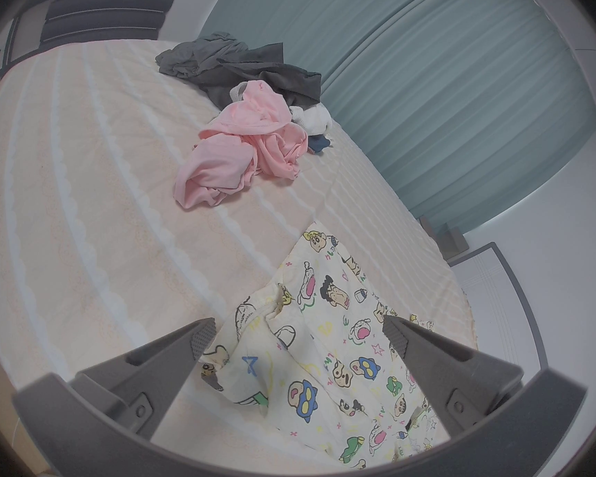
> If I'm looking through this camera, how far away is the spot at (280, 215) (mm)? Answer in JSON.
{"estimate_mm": 288}
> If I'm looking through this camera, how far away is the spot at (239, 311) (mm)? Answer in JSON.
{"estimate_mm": 159}
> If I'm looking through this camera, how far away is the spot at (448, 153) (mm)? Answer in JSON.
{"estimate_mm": 1007}
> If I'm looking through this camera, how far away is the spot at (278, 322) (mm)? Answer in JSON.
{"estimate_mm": 168}
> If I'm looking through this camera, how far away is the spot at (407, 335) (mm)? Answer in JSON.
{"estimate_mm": 67}
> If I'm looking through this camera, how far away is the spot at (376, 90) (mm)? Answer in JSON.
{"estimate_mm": 983}
